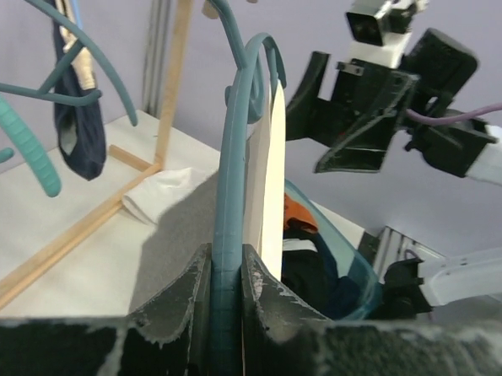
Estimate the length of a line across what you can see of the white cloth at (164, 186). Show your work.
Physical span ≈ 15.6 cm
Opposite edges: (133, 215), (186, 168)
Span in the image = √((186 - 133)² + (215 - 168)²) = 71 px
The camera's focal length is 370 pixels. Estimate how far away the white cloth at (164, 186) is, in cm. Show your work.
Depth = focal length × physical span / span in the image = 370 × 15.6 / 71 = 81.3 cm
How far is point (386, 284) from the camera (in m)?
0.610
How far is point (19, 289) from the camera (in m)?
0.563
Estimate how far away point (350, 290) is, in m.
0.662
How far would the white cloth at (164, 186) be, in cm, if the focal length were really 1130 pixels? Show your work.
Depth = focal length × physical span / span in the image = 1130 × 15.6 / 71 = 248.3 cm
